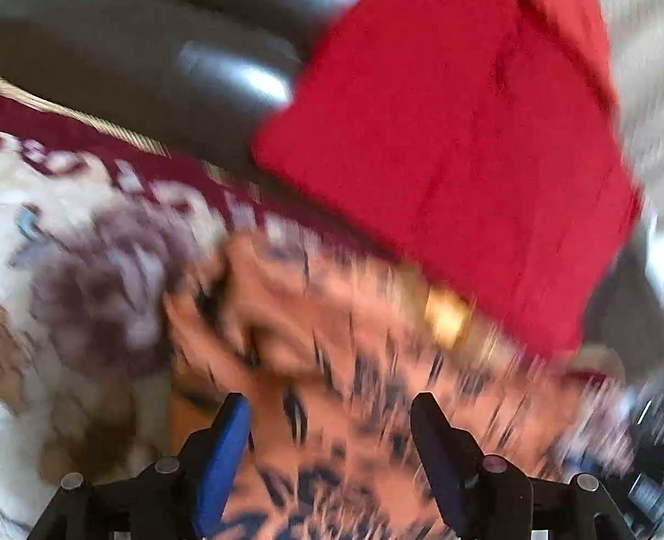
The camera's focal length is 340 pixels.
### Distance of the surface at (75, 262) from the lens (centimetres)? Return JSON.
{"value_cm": 16.4}

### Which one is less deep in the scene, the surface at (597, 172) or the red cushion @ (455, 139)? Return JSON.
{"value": "red cushion @ (455, 139)"}

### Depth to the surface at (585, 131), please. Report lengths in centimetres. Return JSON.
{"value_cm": 48.2}

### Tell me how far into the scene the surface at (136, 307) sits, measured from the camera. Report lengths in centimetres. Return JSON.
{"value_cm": 17.4}

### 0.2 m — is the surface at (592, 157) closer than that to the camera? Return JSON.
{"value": false}

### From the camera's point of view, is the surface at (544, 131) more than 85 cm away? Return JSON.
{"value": false}

